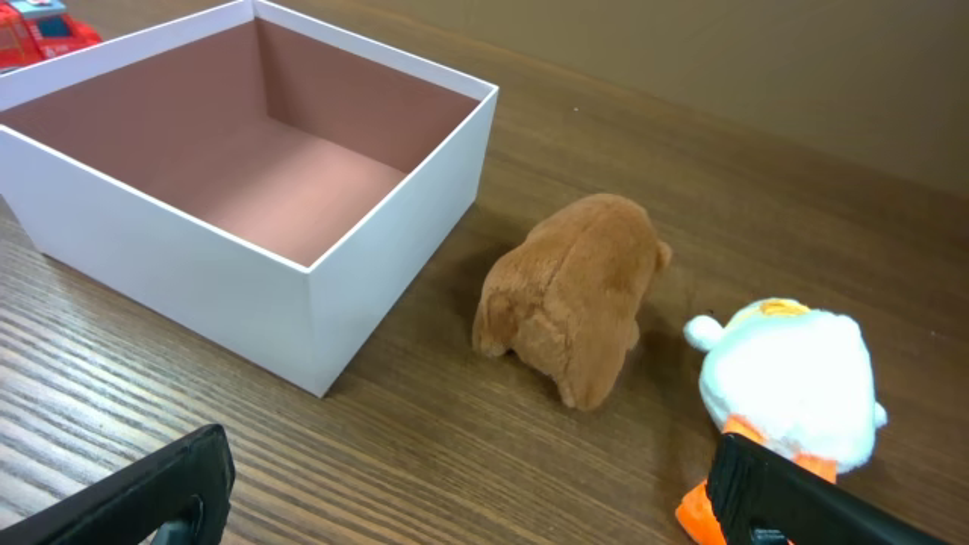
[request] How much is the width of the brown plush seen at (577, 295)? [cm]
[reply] 7.6
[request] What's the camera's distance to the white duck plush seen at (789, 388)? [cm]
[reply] 22.2
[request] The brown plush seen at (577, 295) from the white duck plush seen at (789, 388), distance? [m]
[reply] 0.105
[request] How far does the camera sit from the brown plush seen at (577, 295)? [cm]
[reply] 22.4
